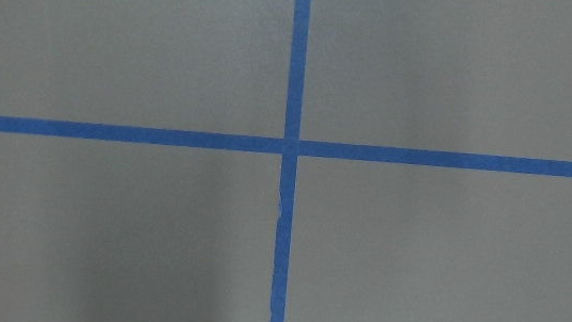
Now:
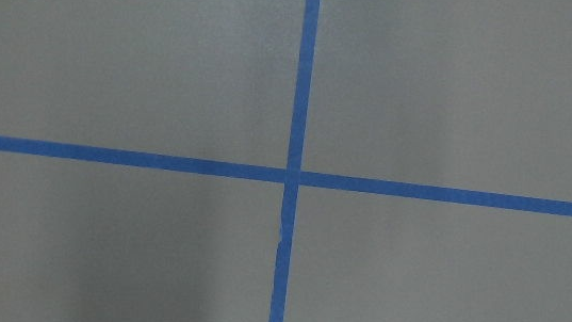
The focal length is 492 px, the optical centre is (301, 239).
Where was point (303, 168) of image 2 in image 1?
[301, 137]
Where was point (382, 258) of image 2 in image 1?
[391, 232]
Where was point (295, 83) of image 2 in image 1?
[290, 44]
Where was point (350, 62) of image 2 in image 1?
[351, 18]
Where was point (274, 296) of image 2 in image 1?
[275, 276]
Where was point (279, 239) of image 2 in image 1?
[279, 214]
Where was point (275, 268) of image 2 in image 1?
[275, 245]
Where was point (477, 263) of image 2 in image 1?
[495, 235]
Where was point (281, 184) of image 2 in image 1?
[279, 156]
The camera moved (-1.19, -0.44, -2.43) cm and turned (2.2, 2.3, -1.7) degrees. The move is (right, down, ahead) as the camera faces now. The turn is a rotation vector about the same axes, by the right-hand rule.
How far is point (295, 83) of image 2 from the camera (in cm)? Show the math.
Match in image 1: (290, 44)
Lens distortion: small
Corrected for the turn = (290, 44) rotated by (-2.2, -2.3, 1.7) degrees = (276, 65)
Disparity in x = 276 - 295 = -19 px
Pixels from centre = 276 - 301 = -25 px
Depth = (focal length × move right - pixels from centre × move ahead) / disparity = (492 × (-1.19) - (-25) × (-2.43)) / (-19) = (-585.48 - 60.75) / (-19) = -646.23 / (-19) = 34.0 cm
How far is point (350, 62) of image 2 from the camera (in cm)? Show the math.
Match in image 1: (351, 18)
Lens distortion: small
Corrected for the turn = (351, 18) rotated by (-2.2, -2.3, 1.7) degrees = (337, 42)
Disparity in y = 42 - 62 = -20 px
Pixels from centre = 42 - 239 = -197 px
Depth = (focal length × move down - pixels from centre × move ahead) / disparity = (492 × (-0.44) - (-197) × (-2.43)) / (-20) = (-216.48 - 478.71) / (-20) = -695.19 / (-20) = 34.8 cm
